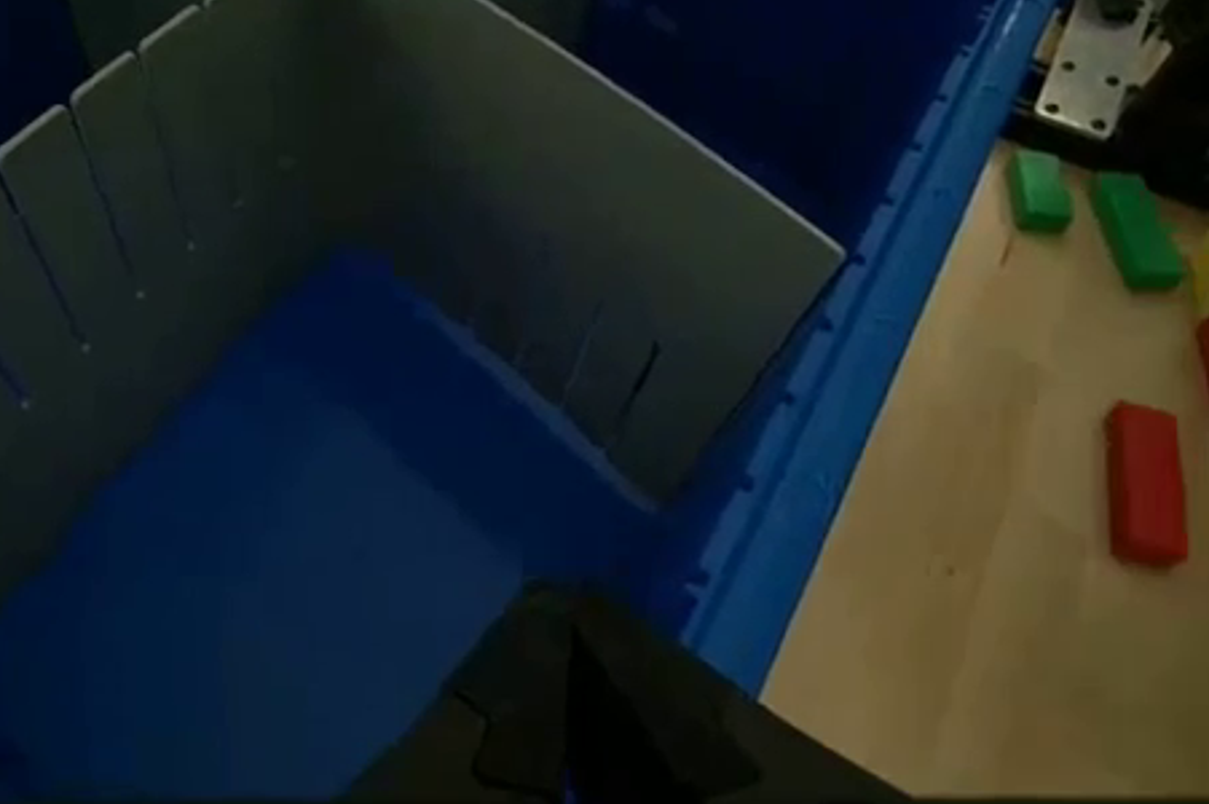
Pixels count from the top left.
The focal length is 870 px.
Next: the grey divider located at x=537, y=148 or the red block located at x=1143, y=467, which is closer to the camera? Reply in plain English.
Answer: In the depth comparison of the grey divider located at x=537, y=148 and the red block located at x=1143, y=467, the closer one is the grey divider.
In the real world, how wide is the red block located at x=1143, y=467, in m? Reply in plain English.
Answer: The real-world width of the red block located at x=1143, y=467 is close to 0.035 meters.
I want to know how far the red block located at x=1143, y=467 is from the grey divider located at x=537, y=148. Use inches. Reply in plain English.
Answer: The red block located at x=1143, y=467 and the grey divider located at x=537, y=148 sit about 14.5 inches from each other.
